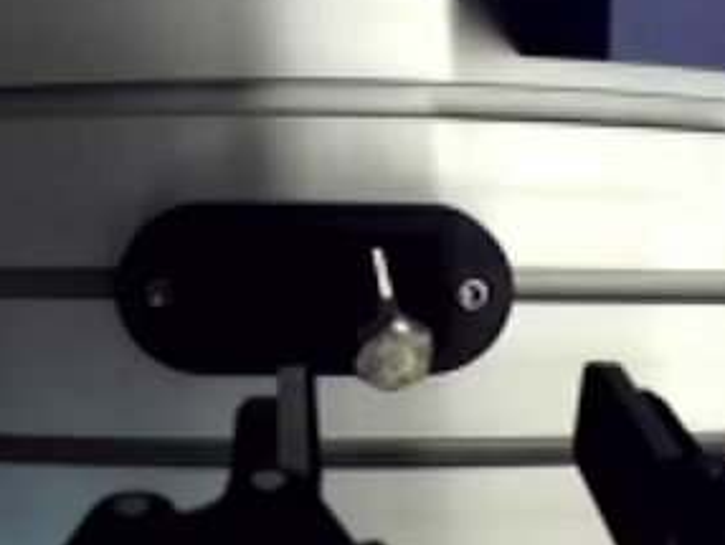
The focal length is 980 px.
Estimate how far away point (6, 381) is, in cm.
27.0
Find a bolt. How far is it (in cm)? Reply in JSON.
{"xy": [472, 292], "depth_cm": 25.3}
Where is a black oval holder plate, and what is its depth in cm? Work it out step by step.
Pixel: (242, 275)
Opposite edges: (115, 288), (510, 288)
Span in the image = 510 - 115 = 395 px
Actual span ≈ 10.4 cm
Depth = focal length × actual span / span in the image = 980 × 10.4 / 395 = 25.8 cm
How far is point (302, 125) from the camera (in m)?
0.25
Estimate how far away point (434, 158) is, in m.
0.25
